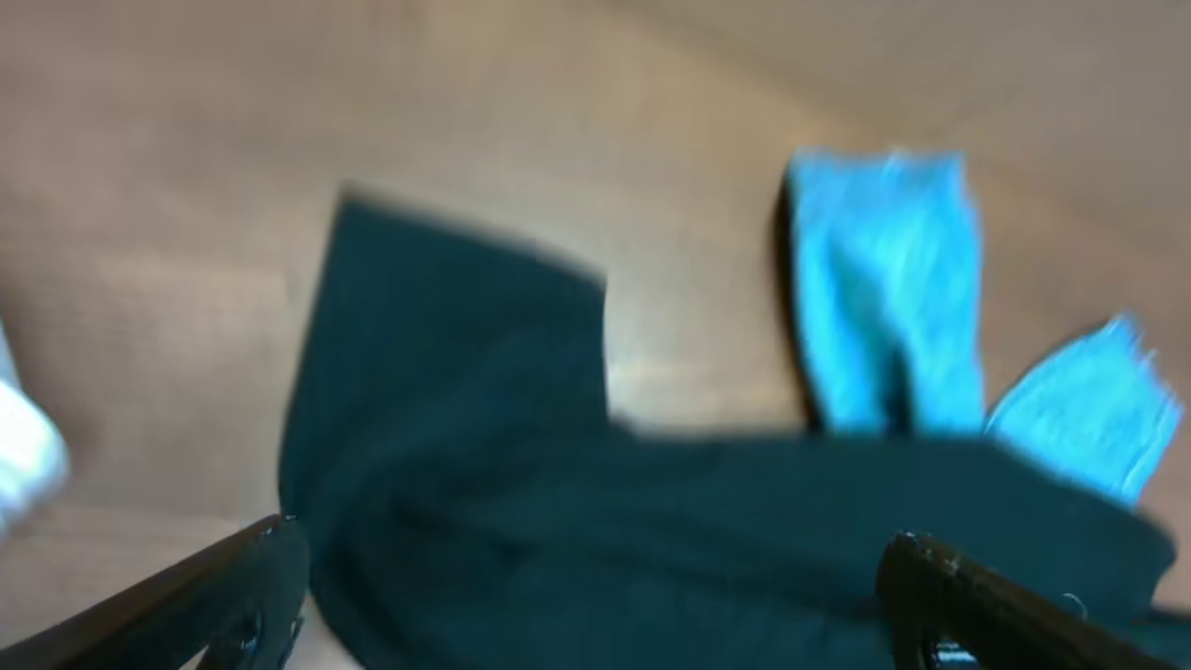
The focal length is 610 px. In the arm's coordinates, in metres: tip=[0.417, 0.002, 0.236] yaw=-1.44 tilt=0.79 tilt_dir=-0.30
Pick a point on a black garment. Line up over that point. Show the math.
Black garment: at (540, 540)
Where the gripper would land: (414, 505)
Offset right in the picture ≈ 0.067 m
Offset up in the picture ≈ -0.019 m
Picture right, in the arm's axes = (cos(yaw), sin(yaw)) = (cos(-1.44), sin(-1.44)) = (0.130, -0.991)
Picture up, in the arm's axes = (-sin(yaw), cos(yaw)) = (0.991, 0.130)
Move = offset right × picture right + offset up × picture up = 0.067 × (0.130, -0.991) + (-0.019) × (0.991, 0.130) = (-0.010, -0.069) m
Target = tip + move = (0.417, 0.002) + (-0.010, -0.069) = (0.407, -0.067) m
Distance to move = √((-0.010)² + (-0.069)²) = 0.070 m
Lined up before the move (within 0.02 m)? 0.070 ≥ 0.02, so no
